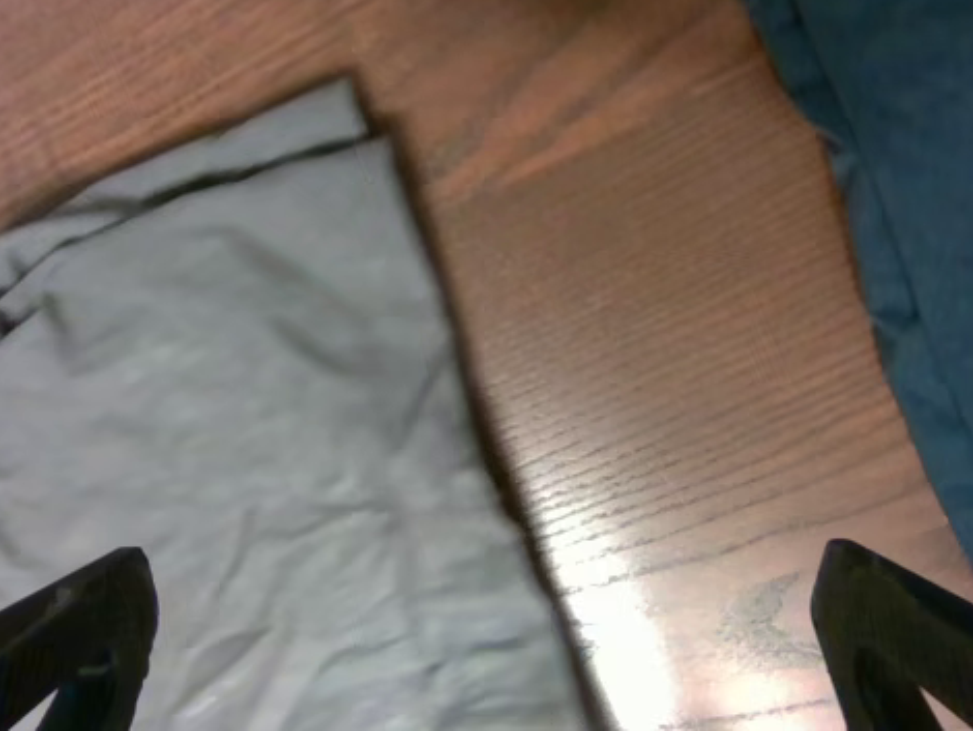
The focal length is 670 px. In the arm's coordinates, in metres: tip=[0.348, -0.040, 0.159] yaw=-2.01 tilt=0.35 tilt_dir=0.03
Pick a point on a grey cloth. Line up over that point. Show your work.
Grey cloth: at (168, 390)
Spot straight below the gripper: (551, 394)
Offset right in the picture ≈ -0.164 m
Offset up in the picture ≈ -0.004 m
Picture right, in the arm's axes = (cos(yaw), sin(yaw)) = (cos(-2.01), sin(-2.01)) = (-0.425, -0.905)
Picture up, in the arm's axes = (-sin(yaw), cos(yaw)) = (0.905, -0.425)
Move = offset right × picture right + offset up × picture up = -0.164 × (-0.425, -0.905) + (-0.004) × (0.905, -0.425) = (0.066, 0.150) m
Goal = tip + move = (0.348, -0.040) + (0.066, 0.150) = (0.414, 0.110) m
Distance to move = √(0.066² + 0.150²) = 0.164 m
Already lined up (within 0.02 m)? 0.164 ≥ 0.02, so no
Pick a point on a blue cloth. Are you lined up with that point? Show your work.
Blue cloth: at (969, 85)
Spot straight below the gripper: (551, 394)
Offset right in the picture ≈ 0.133 m
Offset up in the picture ≈ 0.108 m
Picture right, in the arm's axes = (cos(yaw), sin(yaw)) = (cos(-2.01), sin(-2.01)) = (-0.425, -0.905)
Picture up, in the arm's axes = (-sin(yaw), cos(yaw)) = (0.905, -0.425)
Move = offset right × picture right + offset up × picture up = 0.133 × (-0.425, -0.905) + 0.108 × (0.905, -0.425) = (0.041, -0.166) m
Goal = tip + move = (0.348, -0.040) + (0.041, -0.166) = (0.389, -0.206) m
Distance to move = √(0.041² + (-0.166)²) = 0.171 m
Lined up (within 0.02 m)? 0.171 ≥ 0.02, so no
